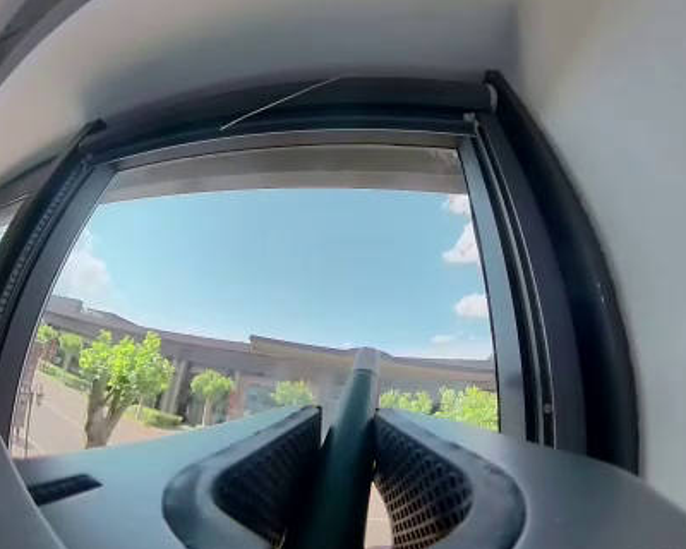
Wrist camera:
Depth-wise, which is further back, point [270, 43] or the handle at [336, 482]?
point [270, 43]
If I'm looking through this camera, how far away is point [511, 381] in centimeters?
20.5 cm
need distance point [565, 136] to the handle at [336, 482]
[centimeters]
35.1 cm
What is the depth value of point [511, 273] in centimeters?
23.4 cm
What's the z-distance of point [565, 136] from the camera in centimeters?
20.6 cm
Quick one: depth of point [587, 316] in centimeters?
16.3 cm
